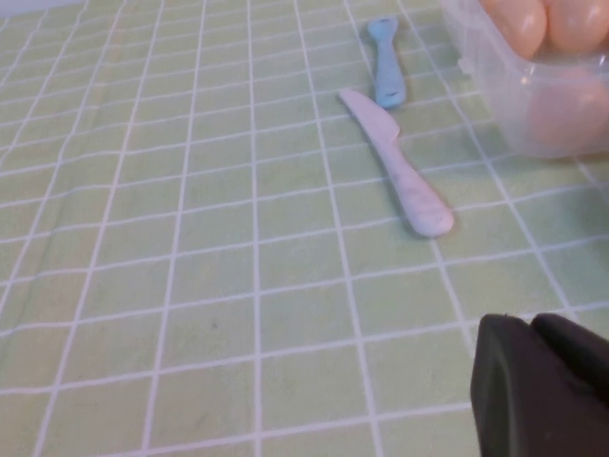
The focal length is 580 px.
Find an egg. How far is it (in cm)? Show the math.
Location: (567, 118)
Edges: (568, 69), (568, 148)
Size in the image = 148 - 69 = 79 px
Actual size ≈ 4.3 cm
Distance from the camera = focal length · actual size / size in the image = 580 · 4.3 / 79 = 31.6 cm
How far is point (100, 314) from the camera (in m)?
0.309
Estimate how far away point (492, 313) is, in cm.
27.2
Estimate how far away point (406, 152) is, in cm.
37.5
